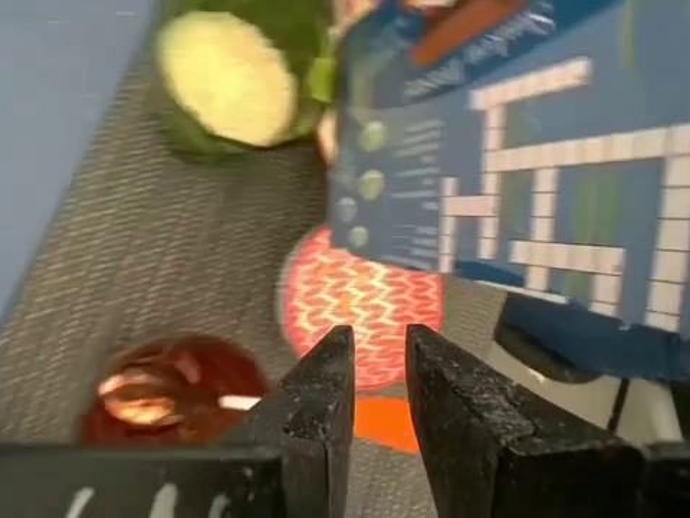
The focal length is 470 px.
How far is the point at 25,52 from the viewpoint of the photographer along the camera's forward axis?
25.5cm

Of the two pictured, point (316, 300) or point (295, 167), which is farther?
point (295, 167)

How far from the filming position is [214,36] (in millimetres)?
238

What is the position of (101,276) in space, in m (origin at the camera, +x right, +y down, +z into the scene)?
(-0.147, 0.011, 0.278)

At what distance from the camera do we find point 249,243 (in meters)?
0.32

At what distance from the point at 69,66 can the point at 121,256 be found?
0.11 meters

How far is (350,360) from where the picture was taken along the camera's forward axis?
88 mm

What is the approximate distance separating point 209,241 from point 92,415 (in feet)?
0.41

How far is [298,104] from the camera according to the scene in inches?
9.80

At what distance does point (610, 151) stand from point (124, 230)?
267mm

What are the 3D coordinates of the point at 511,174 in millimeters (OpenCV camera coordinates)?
(45, -23, 126)

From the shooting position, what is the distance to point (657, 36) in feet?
0.30

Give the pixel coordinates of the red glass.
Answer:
(170, 392)

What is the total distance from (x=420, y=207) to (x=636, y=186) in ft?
0.24

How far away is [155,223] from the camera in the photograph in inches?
11.60

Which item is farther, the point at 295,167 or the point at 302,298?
the point at 295,167

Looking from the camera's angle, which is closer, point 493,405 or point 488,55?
point 493,405

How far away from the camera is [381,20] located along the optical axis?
182 mm
